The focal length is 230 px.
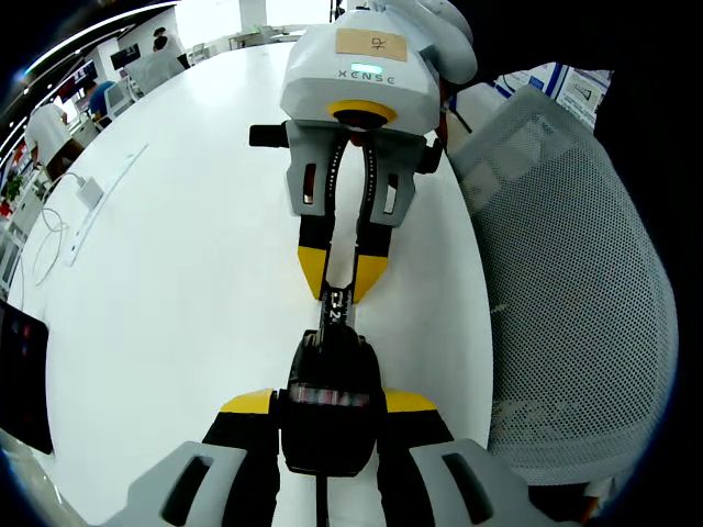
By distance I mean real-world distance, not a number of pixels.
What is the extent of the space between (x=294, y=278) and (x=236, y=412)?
137mm

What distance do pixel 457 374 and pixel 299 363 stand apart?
0.490 feet

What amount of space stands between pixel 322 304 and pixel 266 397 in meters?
0.11

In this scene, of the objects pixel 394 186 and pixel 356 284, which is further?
pixel 356 284

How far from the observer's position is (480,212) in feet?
0.93

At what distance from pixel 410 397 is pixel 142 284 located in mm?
268

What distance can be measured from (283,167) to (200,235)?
132 millimetres

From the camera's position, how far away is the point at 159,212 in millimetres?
230

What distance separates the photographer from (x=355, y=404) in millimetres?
85

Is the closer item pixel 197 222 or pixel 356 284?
pixel 356 284

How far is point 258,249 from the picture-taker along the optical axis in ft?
0.69

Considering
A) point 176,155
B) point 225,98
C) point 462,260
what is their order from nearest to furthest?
1. point 462,260
2. point 176,155
3. point 225,98

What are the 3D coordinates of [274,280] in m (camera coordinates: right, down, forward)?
(-0.057, 0.002, 0.200)

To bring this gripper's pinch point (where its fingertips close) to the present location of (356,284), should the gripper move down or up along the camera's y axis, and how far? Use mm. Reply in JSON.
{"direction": "up", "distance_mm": 54}

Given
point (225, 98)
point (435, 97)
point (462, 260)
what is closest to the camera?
point (435, 97)

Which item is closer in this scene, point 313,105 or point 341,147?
point 313,105

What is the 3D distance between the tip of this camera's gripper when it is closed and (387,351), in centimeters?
7.4

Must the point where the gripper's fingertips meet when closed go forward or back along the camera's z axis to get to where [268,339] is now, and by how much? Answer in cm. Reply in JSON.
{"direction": "forward", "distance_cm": 6.3}

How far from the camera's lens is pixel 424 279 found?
0.21 m

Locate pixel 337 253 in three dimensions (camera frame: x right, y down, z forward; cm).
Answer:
(-0.1, -2.3, 21.5)

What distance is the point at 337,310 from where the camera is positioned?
0.18m

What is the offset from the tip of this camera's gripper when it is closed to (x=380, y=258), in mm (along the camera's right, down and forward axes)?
(26, -72, 45)

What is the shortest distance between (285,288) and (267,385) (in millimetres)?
84

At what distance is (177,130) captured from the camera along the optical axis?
328 mm

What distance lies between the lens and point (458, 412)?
158 mm

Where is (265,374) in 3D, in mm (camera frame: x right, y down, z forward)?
(-57, 76, 166)

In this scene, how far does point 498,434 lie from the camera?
6.08 inches
